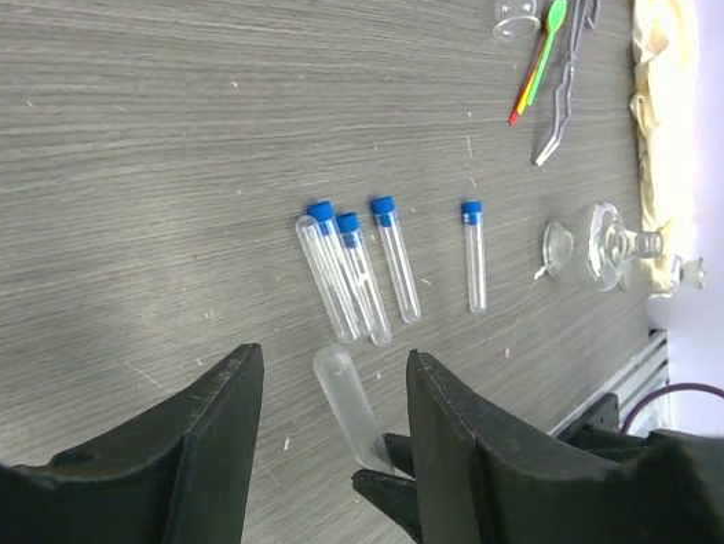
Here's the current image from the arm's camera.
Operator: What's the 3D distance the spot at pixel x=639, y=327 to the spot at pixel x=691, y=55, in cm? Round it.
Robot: Roughly 34 cm.
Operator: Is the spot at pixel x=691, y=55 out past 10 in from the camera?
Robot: Yes.
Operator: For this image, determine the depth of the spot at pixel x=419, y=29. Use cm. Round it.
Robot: Roughly 37 cm.
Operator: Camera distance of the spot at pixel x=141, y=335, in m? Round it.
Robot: Roughly 0.23 m.
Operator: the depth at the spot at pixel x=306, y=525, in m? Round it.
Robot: Roughly 0.30 m.
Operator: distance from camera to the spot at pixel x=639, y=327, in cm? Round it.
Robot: Roughly 69 cm.
